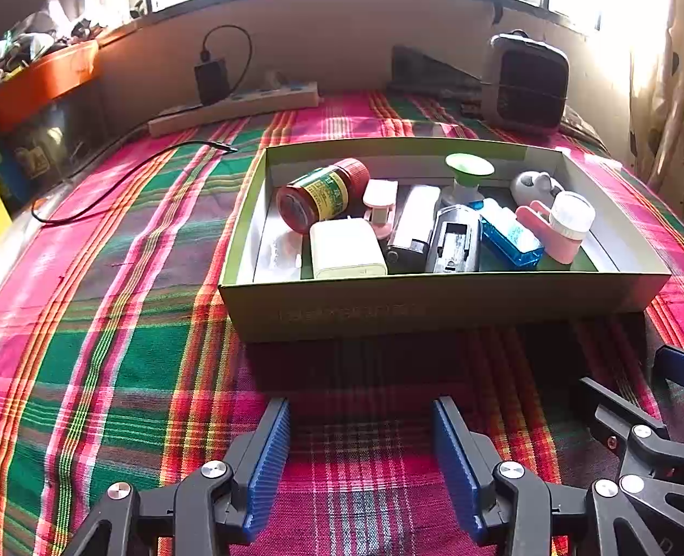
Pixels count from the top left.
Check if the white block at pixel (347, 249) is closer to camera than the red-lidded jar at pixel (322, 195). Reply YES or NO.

YES

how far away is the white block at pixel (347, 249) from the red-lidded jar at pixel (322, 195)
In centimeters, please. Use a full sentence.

A string stretched from the red-lidded jar at pixel (322, 195) to the white block at pixel (347, 249) would measure 4.6 cm.

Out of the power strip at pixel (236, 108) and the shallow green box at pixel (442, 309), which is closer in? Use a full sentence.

In the depth comparison of the power strip at pixel (236, 108) and the shallow green box at pixel (442, 309), the closer one is the shallow green box.

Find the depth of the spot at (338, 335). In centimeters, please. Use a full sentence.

The z-distance from the camera to the spot at (338, 335) is 14.2 cm.

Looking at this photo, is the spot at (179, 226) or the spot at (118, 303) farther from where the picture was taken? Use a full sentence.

Comparing the spot at (118, 303) and the spot at (179, 226), the more distant object is the spot at (179, 226).

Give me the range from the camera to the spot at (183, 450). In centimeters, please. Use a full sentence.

The scene depth at the spot at (183, 450) is 11.0 cm.

